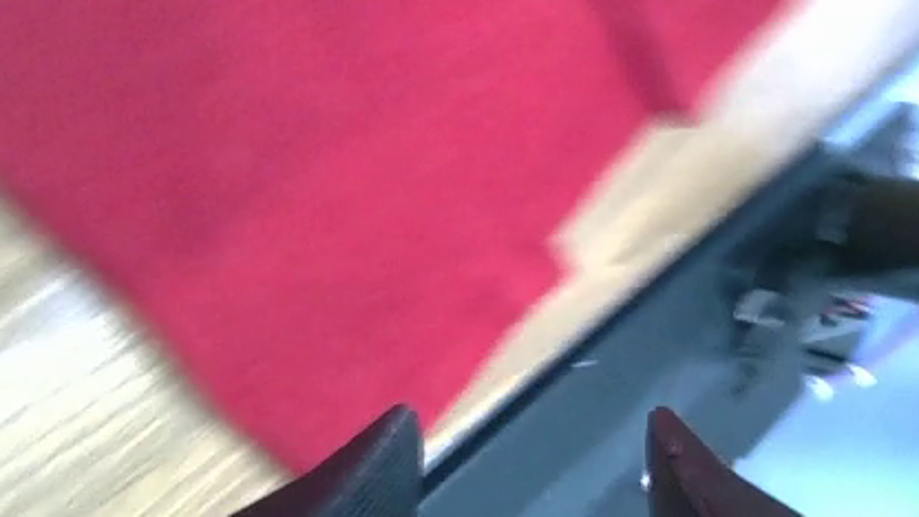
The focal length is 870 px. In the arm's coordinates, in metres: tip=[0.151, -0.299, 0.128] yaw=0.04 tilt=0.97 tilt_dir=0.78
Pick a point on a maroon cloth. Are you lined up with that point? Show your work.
Maroon cloth: pixel (301, 45)
Going straight down, the gripper lands at: (213, 302)
Gap right in the picture ≈ 0.033 m
Gap up in the picture ≈ 0.065 m
Picture right, in the arm's axes = (cos(yaw), sin(yaw)) = (cos(0.04), sin(0.04)) = (0.999, 0.040)
Picture up, in the arm's axes = (-sin(yaw), cos(yaw)) = (-0.040, 0.999)
Move = gap right × picture right + gap up × picture up = 0.033 × (0.999, 0.040) + 0.065 × (-0.040, 0.999) = (0.030, 0.066) m
Target = tip + move = (0.151, -0.299) + (0.030, 0.066) = (0.181, -0.233) m
Length of the move = √(0.030² + 0.066²) = 0.072 m
Lined up (within 0.02 m)? 0.072 ≥ 0.02, so no
